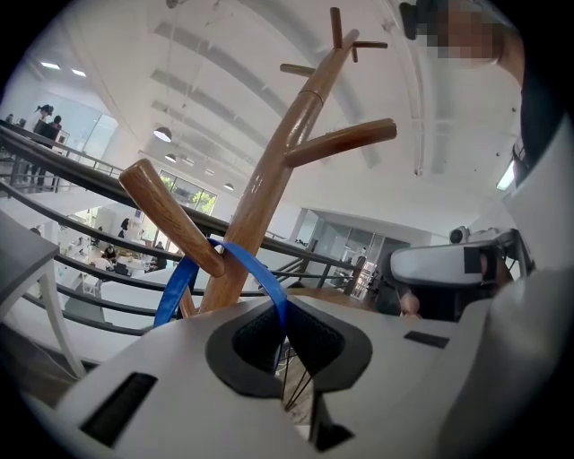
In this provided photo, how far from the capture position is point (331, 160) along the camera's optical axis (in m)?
3.645

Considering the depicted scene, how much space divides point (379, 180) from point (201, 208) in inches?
279.18

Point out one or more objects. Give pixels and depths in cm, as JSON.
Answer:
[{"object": "rack", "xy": [269, 189], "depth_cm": 10.4}]

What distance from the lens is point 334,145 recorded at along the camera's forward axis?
0.093 m

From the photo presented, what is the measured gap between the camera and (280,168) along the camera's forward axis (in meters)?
0.105

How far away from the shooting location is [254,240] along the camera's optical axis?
0.117 meters

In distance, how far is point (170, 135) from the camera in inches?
91.52

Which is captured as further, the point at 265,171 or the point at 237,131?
the point at 237,131

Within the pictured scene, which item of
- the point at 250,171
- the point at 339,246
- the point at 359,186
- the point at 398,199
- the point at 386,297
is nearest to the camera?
the point at 386,297

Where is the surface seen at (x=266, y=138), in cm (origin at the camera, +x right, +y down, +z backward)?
(-53.0, -287.0, -381.3)

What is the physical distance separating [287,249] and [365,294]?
4.860m

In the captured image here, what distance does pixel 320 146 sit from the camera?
3.79 inches

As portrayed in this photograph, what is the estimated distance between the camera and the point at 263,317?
77 mm

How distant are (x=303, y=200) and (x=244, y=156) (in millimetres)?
2987

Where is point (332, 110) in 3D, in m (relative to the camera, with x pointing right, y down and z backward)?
(0.963, -2.335, -2.080)

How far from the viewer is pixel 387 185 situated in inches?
108.19

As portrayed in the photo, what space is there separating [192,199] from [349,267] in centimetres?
675.4

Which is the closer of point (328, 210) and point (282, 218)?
point (328, 210)
